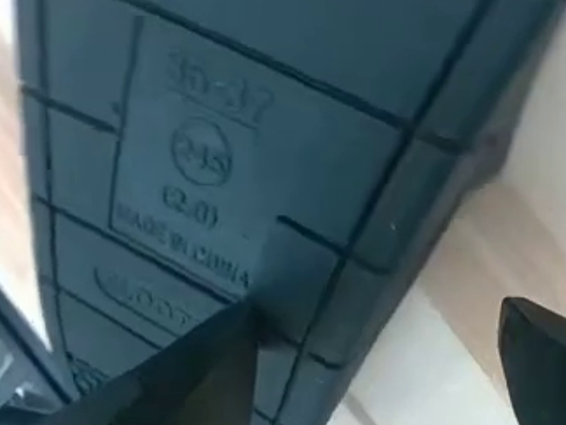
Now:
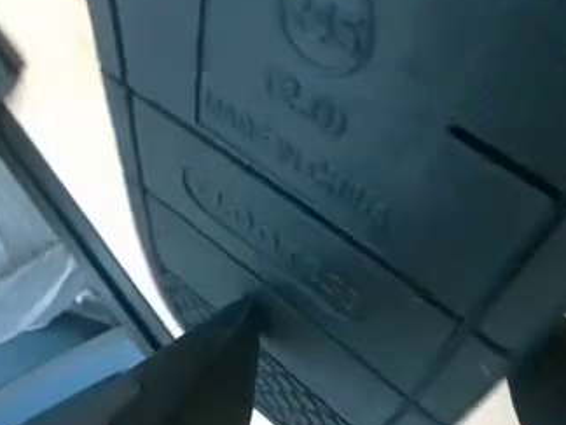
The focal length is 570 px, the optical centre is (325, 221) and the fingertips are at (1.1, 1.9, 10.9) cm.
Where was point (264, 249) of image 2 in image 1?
[160, 320]
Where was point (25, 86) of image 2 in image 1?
out of view
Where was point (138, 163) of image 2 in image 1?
[54, 266]
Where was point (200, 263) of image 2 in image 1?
[105, 344]
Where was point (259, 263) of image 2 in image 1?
[156, 333]
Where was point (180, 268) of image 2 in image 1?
[86, 353]
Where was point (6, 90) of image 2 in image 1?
out of view
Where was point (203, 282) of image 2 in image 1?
[107, 361]
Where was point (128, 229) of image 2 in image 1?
[40, 324]
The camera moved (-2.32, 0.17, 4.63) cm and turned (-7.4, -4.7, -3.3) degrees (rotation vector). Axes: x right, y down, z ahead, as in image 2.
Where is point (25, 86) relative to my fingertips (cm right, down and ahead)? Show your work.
Same point in image 1: out of view, so can't triangulate
Depth ≈ 16.7 cm
Right of the camera = (x - centre x) · depth / focal length = (25 - 325) · 16.7 / 570 = -8.8 cm
Down from the camera = (y - centre y) · depth / focal length = (86 - 221) · 16.7 / 570 = -4.0 cm
Offset = (right, down, depth) - fingertips = (-8.8, -4.0, 16.7) - (1.1, 1.9, 10.9) = (-9.9, -5.9, 5.8) cm
Is that point where the fingertips would close? no
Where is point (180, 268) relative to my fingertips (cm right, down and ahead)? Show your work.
Same point in image 1: (86, 353)
Lens distortion: small
Without the rotation = (86, 353) rotated by (7.4, 4.7, 3.3) degrees = (139, 263)
Parallax in x = 139 - 180 = -41 px
Pixels from centre = 139 - 325 = -186 px
Depth = (focal length · move right - pixels from centre · move ahead) / parallax = (570 · (-2.32) - (-186) · 4.63) / (-41) = (-1322.4 - (-861.18)) / (-41) = -461.22 / (-41) = 11.2 cm
Right of the camera = (x - centre x) · depth / focal length = (180 - 325) · 11.2 / 570 = -2.8 cm
Down from the camera = (y - centre y) · depth / focal length = (268 - 221) · 11.2 / 570 = 0.9 cm
Offset = (right, down, depth) - fingertips = (-2.8, 0.9, 11.2) - (1.1, 1.9, 10.9) = (-3.9, -1.0, 0.3) cm
Is that point where the fingertips would close? maybe
